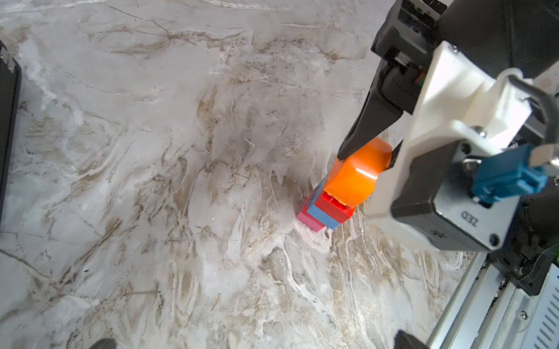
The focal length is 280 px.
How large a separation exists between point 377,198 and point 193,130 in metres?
0.280

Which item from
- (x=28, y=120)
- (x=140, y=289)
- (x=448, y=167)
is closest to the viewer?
(x=448, y=167)

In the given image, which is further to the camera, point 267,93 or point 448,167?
point 267,93

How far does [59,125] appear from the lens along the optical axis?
1.035 ft

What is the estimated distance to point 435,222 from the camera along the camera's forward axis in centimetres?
10.6

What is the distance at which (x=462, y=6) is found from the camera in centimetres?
15.3

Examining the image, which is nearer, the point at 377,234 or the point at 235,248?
the point at 235,248

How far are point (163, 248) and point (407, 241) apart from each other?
0.248 metres

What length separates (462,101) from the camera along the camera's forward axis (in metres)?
0.138

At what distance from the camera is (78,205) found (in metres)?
0.286

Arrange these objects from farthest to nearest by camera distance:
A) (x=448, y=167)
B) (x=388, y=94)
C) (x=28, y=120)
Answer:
(x=28, y=120) → (x=388, y=94) → (x=448, y=167)

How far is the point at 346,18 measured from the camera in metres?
0.525

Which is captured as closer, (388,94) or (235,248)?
(388,94)

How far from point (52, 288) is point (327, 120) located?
380 mm

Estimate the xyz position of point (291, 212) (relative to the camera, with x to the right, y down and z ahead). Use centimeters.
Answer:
(1.4, 4.5, 34.7)

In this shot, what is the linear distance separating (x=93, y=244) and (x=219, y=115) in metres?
0.208

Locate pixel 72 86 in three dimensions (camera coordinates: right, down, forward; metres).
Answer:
(-0.262, -0.105, 0.340)

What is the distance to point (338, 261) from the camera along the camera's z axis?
33.7 cm

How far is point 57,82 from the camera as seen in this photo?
1.105ft

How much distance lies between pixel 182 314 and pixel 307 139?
25.9 centimetres

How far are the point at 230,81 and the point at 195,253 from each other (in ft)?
0.767

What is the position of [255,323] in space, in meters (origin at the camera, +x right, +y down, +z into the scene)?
(-0.026, 0.147, 0.285)

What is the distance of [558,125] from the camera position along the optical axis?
0.323 feet
